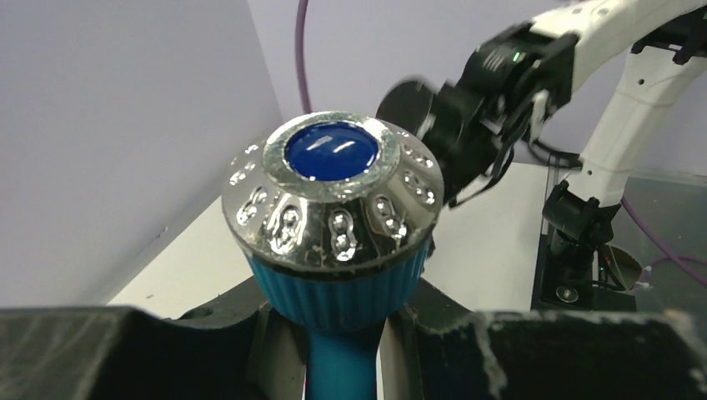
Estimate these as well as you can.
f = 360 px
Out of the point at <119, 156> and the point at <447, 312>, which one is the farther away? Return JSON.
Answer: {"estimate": "point at <119, 156>"}
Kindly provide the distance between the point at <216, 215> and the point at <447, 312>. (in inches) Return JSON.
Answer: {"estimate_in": 31}
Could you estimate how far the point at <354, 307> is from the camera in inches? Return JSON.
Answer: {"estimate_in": 3}
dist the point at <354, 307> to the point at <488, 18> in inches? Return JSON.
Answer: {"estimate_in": 30}
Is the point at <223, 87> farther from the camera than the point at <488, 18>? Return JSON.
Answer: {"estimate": true}
